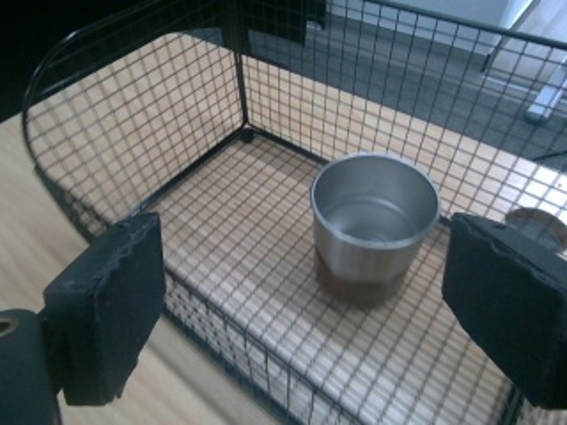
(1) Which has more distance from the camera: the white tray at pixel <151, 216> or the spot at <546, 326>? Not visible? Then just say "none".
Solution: none
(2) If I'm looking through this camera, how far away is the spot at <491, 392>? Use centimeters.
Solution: 24.5
